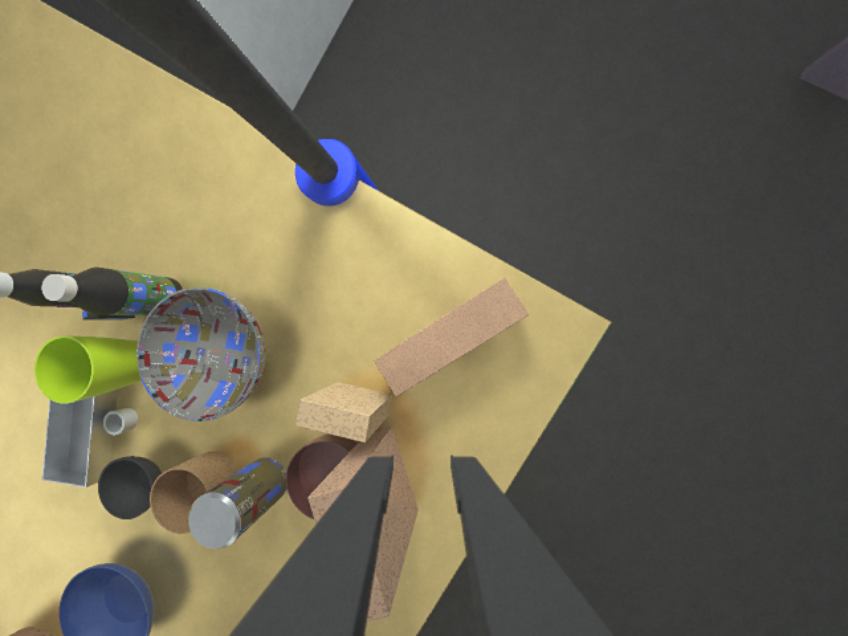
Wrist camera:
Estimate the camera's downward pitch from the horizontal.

83°.

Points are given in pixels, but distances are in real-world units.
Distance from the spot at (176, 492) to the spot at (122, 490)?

0.092 m.

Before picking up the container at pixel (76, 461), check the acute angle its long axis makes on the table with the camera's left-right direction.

84°.

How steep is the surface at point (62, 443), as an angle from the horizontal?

88°.

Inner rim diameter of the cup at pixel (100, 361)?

0.081 m.

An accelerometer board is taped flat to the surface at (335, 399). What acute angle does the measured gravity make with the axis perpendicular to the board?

90°.

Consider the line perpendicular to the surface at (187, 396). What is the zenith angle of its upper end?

54°.

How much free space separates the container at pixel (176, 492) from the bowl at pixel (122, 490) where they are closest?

0.016 m.

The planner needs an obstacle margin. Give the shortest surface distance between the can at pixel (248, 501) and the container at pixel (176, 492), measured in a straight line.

0.011 m.

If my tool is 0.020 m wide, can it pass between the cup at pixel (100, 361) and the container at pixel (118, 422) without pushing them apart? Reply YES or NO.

YES.

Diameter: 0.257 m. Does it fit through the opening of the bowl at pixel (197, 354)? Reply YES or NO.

NO.

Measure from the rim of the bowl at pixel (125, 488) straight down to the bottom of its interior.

0.040 m.

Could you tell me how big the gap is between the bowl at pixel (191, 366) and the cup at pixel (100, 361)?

0.025 m.

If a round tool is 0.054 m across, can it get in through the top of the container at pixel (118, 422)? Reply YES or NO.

NO.

